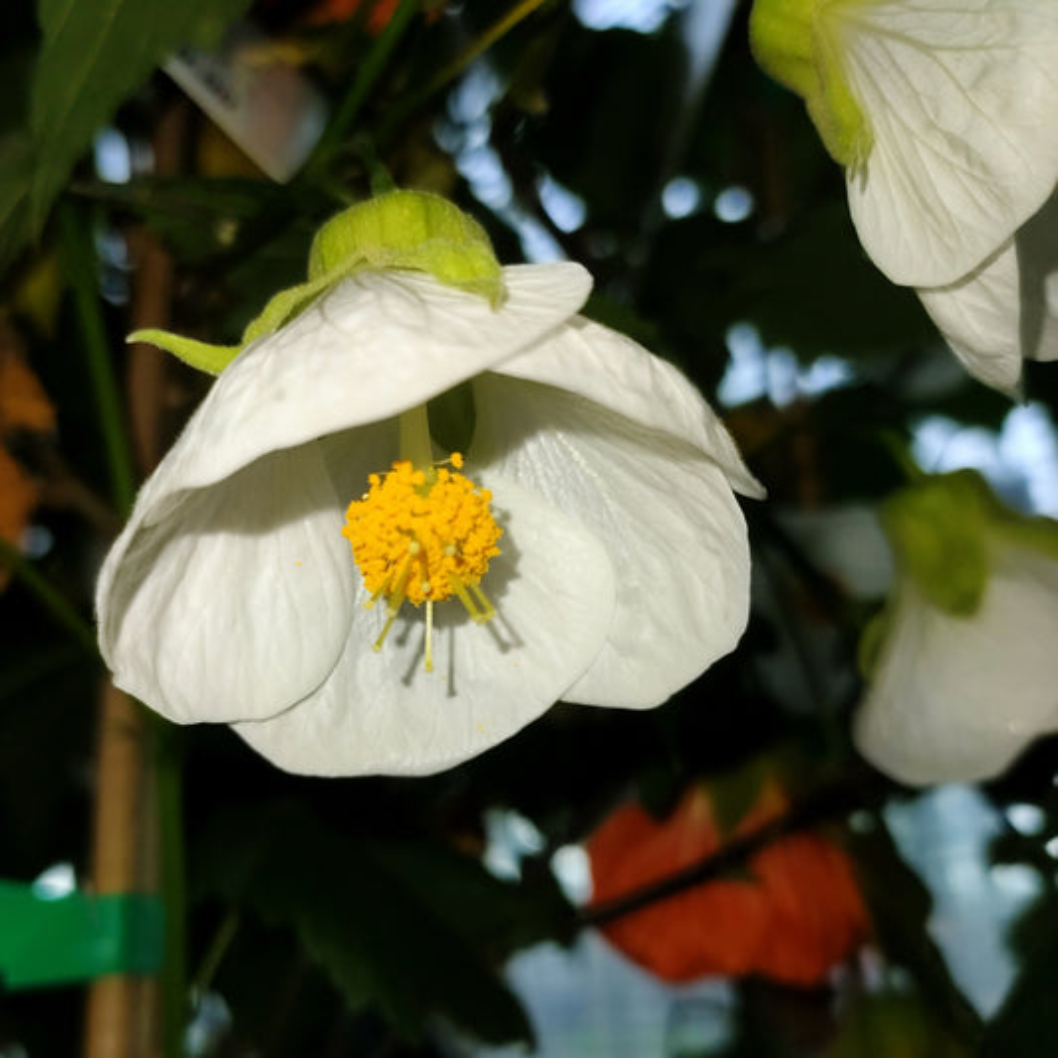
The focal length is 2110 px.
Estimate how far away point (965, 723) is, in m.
0.250
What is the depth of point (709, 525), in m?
0.201
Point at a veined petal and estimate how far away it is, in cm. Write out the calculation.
Position in the image: (366, 362)
Edge pixels: (167, 457), (584, 270)
Size in pixels = sqrt((584 - 167)^2 + (457 - 270)^2) = 457 px
True size: about 3.8 cm
Depth = focal length * true size / size in pixels = 2110 * 3.8 / 457 = 17.5 cm
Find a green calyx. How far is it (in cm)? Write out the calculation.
Position in the image: (364, 251)
Edge pixels: (130, 338), (475, 223)
Size in pixels = sqrt((475 - 130)^2 + (338 - 223)^2) = 364 px
True size: about 3.3 cm
Depth = focal length * true size / size in pixels = 2110 * 3.3 / 364 = 19.1 cm
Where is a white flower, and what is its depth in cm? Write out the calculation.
Position in the image: (556, 491)
Edge pixels: (98, 604), (741, 467)
Size in pixels = sqrt((741 - 98)^2 + (604 - 467)^2) = 657 px
True size: about 6.4 cm
Depth = focal length * true size / size in pixels = 2110 * 6.4 / 657 = 20.6 cm
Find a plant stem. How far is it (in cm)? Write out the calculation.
Position in the image: (96, 356)
Edge pixels: (68, 205), (128, 511)
Size in pixels = sqrt((128 - 68)^2 + (511 - 205)^2) = 312 px
True size: about 3.5 cm
Depth = focal length * true size / size in pixels = 2110 * 3.5 / 312 = 23.7 cm
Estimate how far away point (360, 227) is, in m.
0.192
